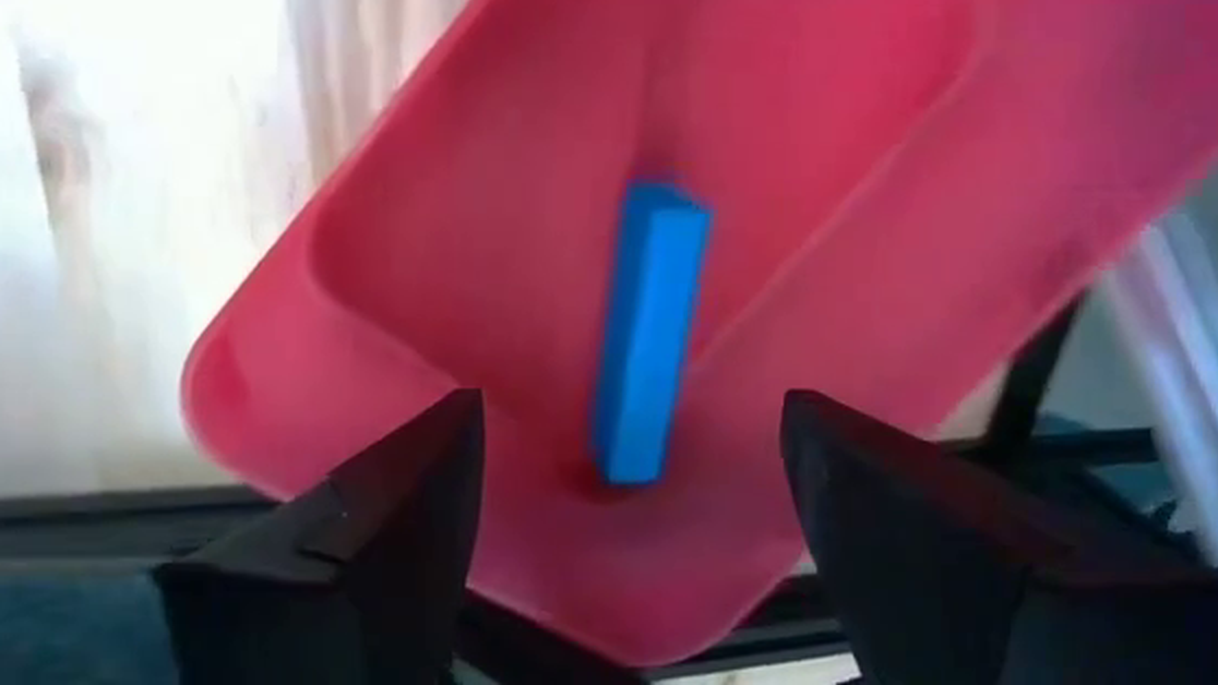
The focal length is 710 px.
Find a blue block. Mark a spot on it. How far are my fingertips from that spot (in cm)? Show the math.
Where the fingertips would meet: pixel (628, 422), depth ≈ 11.0 cm
Blue block: pixel (649, 326), depth ≈ 17.0 cm
Ahead = object depth - fingertip depth = 17.0 - 11.0 = 6.0 cm
Right of the fingertips ≈ 1.1 cm
Down from the fingertips ≈ -1.3 cm
Total distance = √(ahead² + right² + down²) = √(6.0² + 1.1² + (-1.3)²) = 6.2 cm
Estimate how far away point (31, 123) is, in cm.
14.6
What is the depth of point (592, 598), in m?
0.160
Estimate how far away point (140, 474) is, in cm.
18.4
